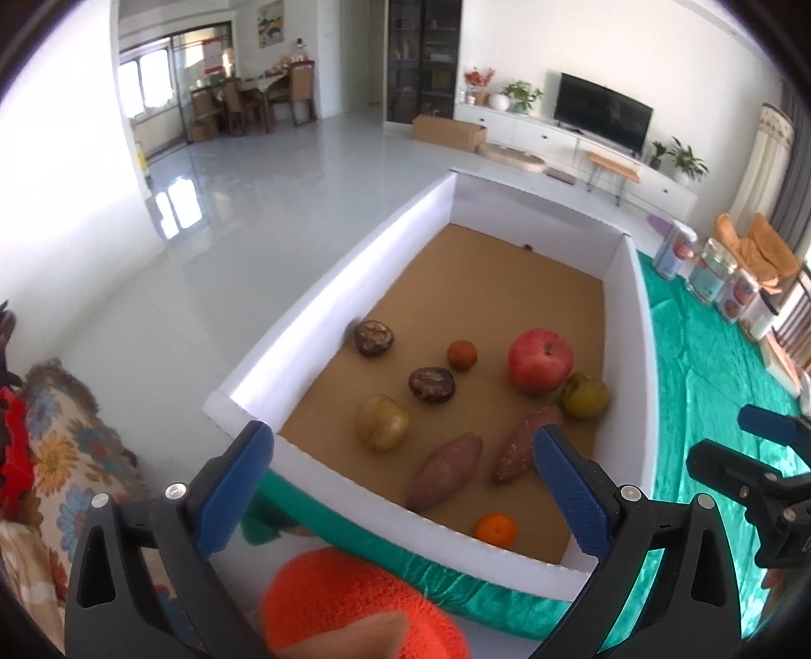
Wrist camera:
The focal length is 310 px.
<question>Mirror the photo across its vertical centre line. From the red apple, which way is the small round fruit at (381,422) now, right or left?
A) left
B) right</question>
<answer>B)</answer>
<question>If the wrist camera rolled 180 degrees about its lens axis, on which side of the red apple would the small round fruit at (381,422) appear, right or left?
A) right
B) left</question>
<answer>A)</answer>
